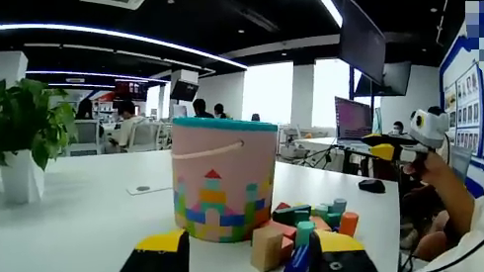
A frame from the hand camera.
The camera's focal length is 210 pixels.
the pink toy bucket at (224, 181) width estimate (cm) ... 17.1
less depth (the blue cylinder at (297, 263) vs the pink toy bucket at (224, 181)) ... blue cylinder
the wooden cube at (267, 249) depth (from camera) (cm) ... 24.3
